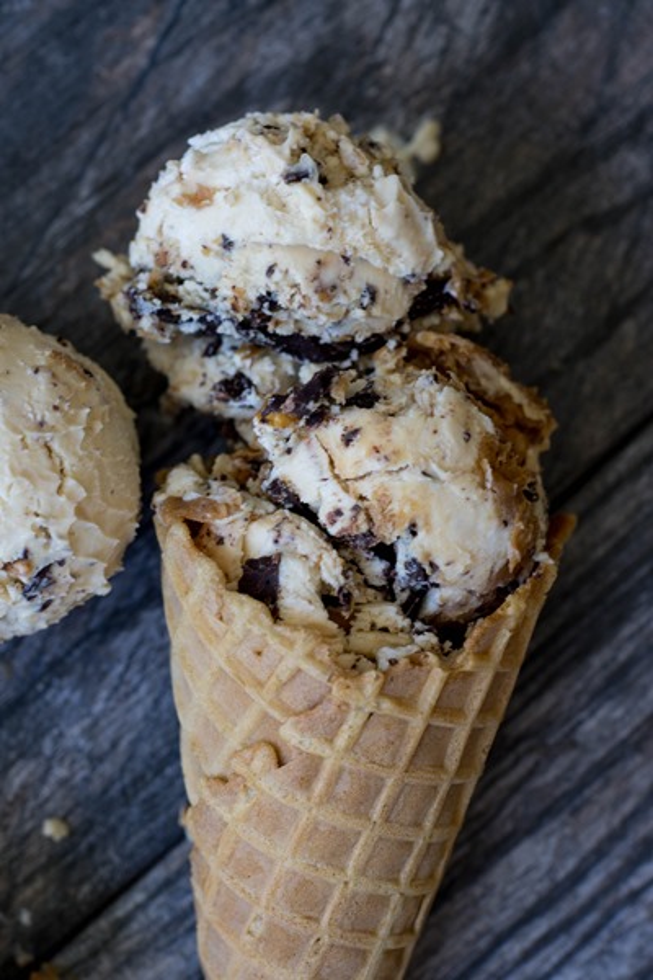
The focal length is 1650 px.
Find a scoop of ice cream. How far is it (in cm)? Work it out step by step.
Location: (293, 247)
Edge pixels: (100, 253), (505, 283)
Apparent span = √((505 − 100)² + (283 − 253)²) = 406 px
Physical span ≈ 6.5 cm
Distance = focal length × physical span ÷ apparent span = 1650 × 6.5 ÷ 406 = 26.4 cm
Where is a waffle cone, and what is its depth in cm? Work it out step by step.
Location: (324, 773)
Edge pixels: (294, 979), (327, 639)
Apparent span = √((327 − 294)² + (979 − 639)²) = 342 px
Physical span ≈ 5.5 cm
Distance = focal length × physical span ÷ apparent span = 1650 × 5.5 ÷ 342 = 26.5 cm
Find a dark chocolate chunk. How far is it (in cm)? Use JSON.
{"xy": [262, 580], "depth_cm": 26.2}
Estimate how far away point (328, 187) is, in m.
0.26
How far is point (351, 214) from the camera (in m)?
0.26
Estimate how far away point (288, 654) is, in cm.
25.7
